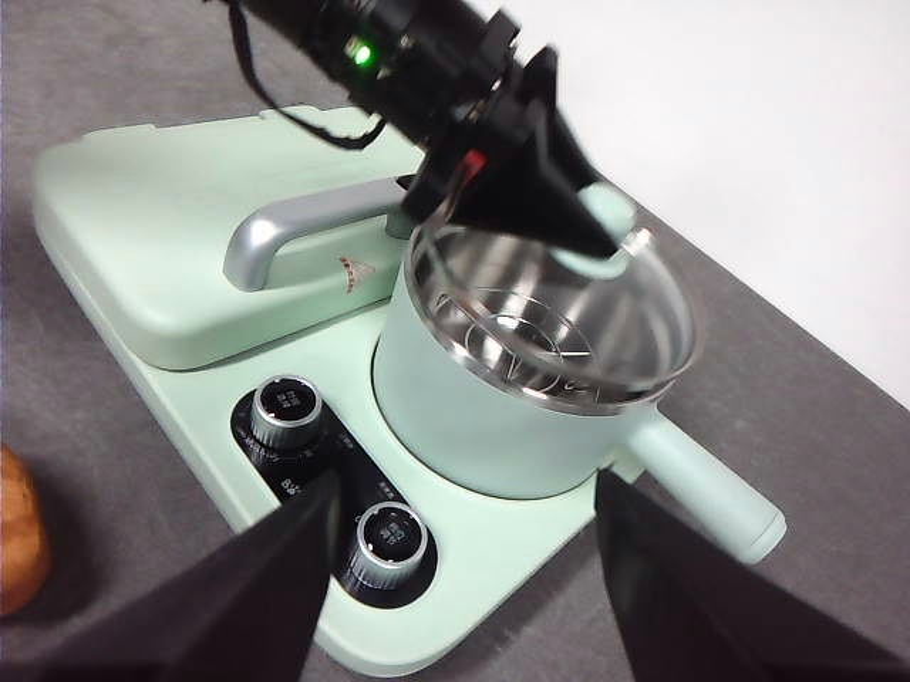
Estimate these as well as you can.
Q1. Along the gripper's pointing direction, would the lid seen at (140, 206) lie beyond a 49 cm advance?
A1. no

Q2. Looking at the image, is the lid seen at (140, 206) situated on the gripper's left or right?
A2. left

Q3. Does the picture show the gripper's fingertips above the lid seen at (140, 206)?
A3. no

